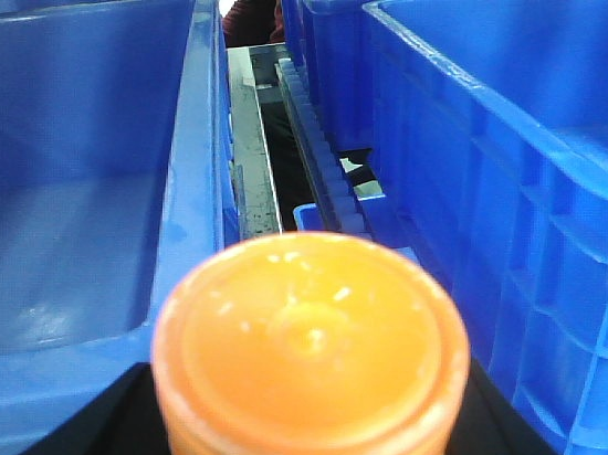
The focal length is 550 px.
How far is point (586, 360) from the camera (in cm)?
24.0
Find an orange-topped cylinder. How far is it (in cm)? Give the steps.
Pixel: (310, 344)
Opposite edges: (154, 381), (467, 381)
Apparent span = 467 - 154 = 313 px
Real span ≈ 4.6 cm
Distance from the camera = focal length * real span / apparent span = 550 * 4.6 / 313 = 8.1 cm
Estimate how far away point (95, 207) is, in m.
0.524
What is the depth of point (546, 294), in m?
0.257
